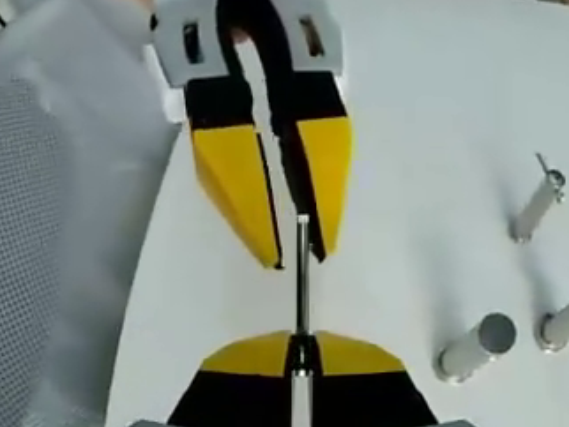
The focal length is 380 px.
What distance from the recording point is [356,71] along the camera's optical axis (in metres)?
0.34

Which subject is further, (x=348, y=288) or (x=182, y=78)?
(x=348, y=288)

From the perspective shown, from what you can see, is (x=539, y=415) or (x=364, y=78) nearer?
(x=539, y=415)

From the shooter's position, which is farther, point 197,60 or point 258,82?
point 258,82

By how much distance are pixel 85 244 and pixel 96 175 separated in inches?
2.30

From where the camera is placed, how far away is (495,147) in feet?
0.89

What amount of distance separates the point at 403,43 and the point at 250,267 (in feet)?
0.99

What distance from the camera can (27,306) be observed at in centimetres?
21.1

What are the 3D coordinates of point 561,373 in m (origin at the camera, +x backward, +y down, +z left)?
(-0.168, 0.105, -0.167)

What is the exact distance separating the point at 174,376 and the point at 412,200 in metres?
0.20

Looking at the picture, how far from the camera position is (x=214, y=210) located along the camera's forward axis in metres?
0.27

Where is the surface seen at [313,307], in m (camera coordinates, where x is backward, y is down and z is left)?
(-0.218, 0.057, -0.017)

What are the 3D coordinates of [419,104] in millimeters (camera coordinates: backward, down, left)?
(-308, -94, -121)

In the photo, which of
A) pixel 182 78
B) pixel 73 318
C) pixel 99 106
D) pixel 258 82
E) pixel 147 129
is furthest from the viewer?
pixel 258 82

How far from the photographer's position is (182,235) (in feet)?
0.84

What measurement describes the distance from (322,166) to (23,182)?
0.723 ft

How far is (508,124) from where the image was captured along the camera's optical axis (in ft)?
0.94

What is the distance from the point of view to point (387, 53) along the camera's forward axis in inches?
14.11

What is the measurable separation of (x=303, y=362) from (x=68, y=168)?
0.24 m

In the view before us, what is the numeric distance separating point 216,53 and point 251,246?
0.231ft

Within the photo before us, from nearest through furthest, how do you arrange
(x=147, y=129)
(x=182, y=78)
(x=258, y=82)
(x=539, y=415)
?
(x=182, y=78), (x=539, y=415), (x=147, y=129), (x=258, y=82)

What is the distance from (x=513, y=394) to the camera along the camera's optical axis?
169 mm

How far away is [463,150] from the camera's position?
0.27m
